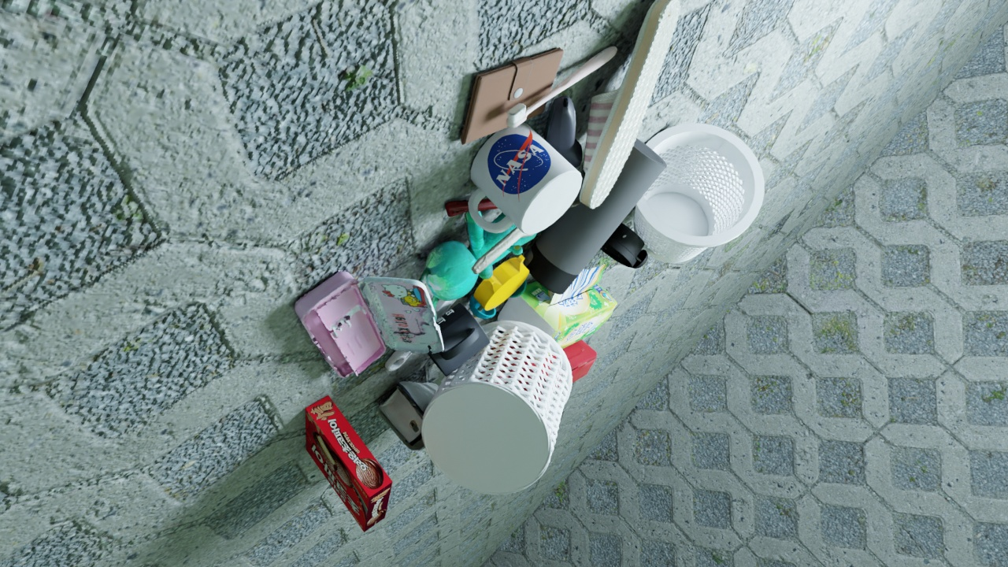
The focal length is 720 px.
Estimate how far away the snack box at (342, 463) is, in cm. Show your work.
Edge pixels: (305, 408), (384, 517)
Real size ≈ 18.8 cm
Size in pixels = √((384 - 305)² + (517 - 408)²) = 135 px
Depth = focal length · real size / size in pixels = 720 · 18.8 / 135 = 100.3 cm
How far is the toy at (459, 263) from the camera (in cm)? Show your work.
Edge pixels: (480, 227), (439, 313)
Real size ≈ 11.9 cm
Size in pixels = √((480 - 439)² + (313 - 227)²) = 95 px
Depth = focal length · real size / size in pixels = 720 · 11.9 / 95 = 90.2 cm
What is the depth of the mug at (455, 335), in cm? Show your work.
Edge pixels: (430, 358), (476, 320)
Real size ≈ 8.1 cm
Size in pixels = √((476 - 430)² + (358 - 320)²) = 60 px
Depth = focal length · real size / size in pixels = 720 · 8.1 / 60 = 97.2 cm
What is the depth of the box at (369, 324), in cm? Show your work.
Edge pixels: (306, 330), (432, 294)
Real size ≈ 15.6 cm
Size in pixels = √((432 - 306)² + (330 - 294)²) = 131 px
Depth = focal length · real size / size in pixels = 720 · 15.6 / 131 = 85.7 cm
